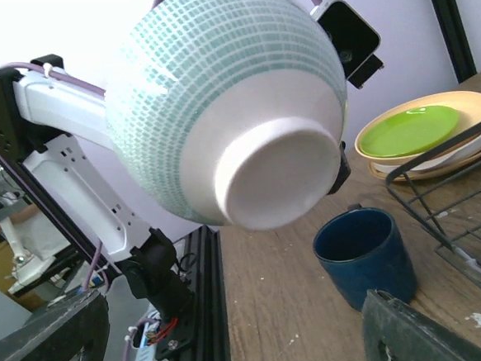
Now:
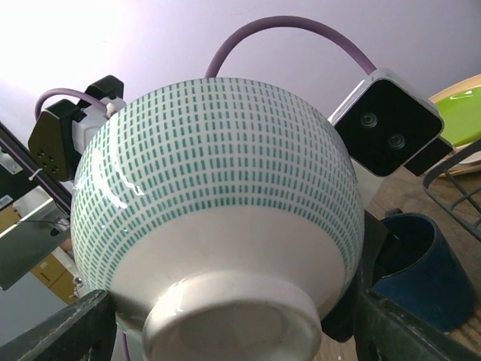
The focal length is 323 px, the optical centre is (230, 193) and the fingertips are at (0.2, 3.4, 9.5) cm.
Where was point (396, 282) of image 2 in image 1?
[355, 265]
